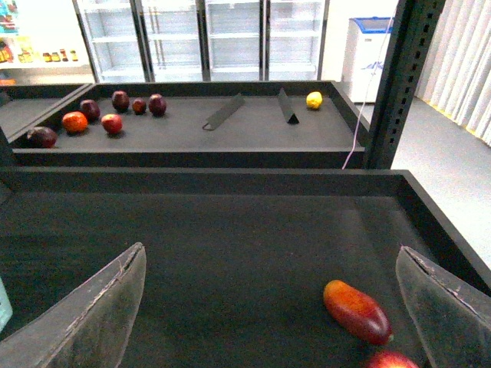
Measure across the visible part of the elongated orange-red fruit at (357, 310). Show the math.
Real span ≈ 6.6 cm
Edges: (346, 330), (367, 295)
Span in the image = √((367 − 346)² + (330 − 295)²) = 41 px
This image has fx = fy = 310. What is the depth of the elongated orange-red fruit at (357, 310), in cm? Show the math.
Depth = focal length × real span / span in the image = 310 × 6.6 / 41 = 49.9 cm
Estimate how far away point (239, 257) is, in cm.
64.6
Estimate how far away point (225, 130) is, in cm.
117.5
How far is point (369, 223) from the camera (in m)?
0.732
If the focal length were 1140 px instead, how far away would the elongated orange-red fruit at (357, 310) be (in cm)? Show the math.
Depth = focal length × real span / span in the image = 1140 × 6.6 / 41 = 183.5 cm
